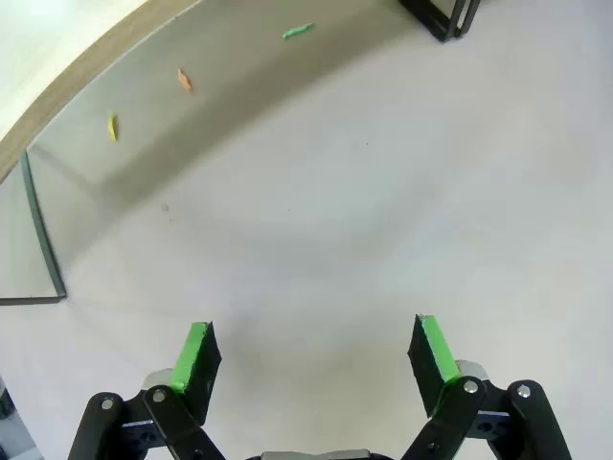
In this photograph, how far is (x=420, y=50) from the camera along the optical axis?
240 millimetres

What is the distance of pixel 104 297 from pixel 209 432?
0.142 meters

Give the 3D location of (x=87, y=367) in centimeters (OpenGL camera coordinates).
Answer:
(-19.9, -12.1, -25.7)

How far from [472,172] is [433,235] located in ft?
0.180

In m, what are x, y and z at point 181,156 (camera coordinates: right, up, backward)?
(-0.099, 0.062, -0.259)

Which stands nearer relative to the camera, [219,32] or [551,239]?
[551,239]

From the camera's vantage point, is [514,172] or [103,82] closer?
[514,172]

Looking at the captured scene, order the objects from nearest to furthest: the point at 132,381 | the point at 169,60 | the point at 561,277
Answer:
the point at 561,277 → the point at 132,381 → the point at 169,60

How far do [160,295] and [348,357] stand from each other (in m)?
0.149

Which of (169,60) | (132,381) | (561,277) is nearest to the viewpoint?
(561,277)

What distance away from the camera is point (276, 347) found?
0.237m

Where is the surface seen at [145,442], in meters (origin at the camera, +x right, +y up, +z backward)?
(-0.050, -0.064, -0.087)

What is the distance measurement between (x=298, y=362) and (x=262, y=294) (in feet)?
0.179

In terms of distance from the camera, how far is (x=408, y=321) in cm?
22.6

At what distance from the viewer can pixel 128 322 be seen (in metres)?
0.254

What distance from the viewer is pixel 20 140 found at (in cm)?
10.9

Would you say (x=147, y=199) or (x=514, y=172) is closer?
(x=514, y=172)

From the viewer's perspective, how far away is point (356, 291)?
23.3 cm

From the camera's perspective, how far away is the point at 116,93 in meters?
0.276

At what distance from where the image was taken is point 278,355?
0.775 ft

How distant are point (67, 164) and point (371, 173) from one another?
11.07 inches

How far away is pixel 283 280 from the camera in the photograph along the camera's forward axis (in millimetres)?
240

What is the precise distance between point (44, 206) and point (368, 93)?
32.0 centimetres
